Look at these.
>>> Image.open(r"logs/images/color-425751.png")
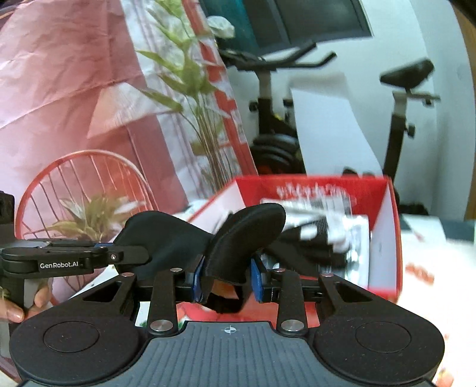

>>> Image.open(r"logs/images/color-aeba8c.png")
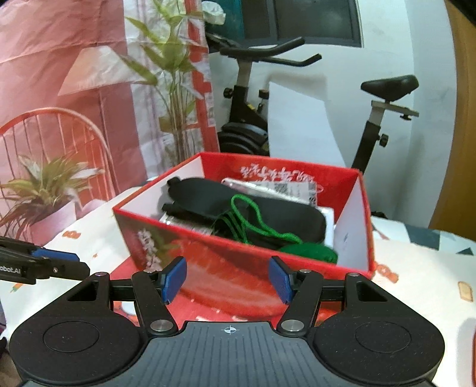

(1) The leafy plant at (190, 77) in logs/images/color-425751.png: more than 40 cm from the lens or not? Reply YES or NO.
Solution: YES
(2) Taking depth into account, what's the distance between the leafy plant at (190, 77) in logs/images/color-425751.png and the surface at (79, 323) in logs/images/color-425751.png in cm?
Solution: 80.7 cm
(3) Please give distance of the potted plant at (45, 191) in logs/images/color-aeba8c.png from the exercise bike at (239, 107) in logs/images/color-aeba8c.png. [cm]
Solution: 83.6 cm
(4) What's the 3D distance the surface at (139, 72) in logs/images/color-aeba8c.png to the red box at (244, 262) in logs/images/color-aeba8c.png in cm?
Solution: 63.6 cm
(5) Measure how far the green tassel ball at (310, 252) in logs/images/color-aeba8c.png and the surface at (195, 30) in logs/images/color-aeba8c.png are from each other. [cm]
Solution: 87.7 cm
